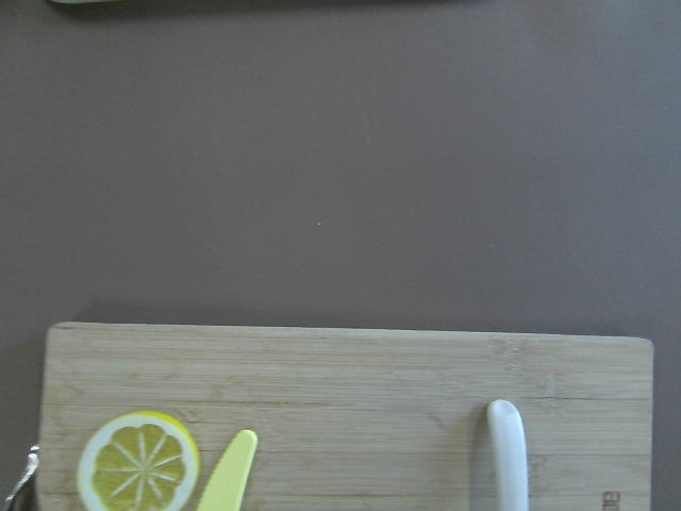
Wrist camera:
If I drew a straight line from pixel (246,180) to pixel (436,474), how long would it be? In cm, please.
19.7 cm
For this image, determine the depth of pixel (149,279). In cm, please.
28.1 cm
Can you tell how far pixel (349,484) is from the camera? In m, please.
0.267 m
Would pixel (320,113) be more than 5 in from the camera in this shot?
yep
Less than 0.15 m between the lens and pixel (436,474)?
nope
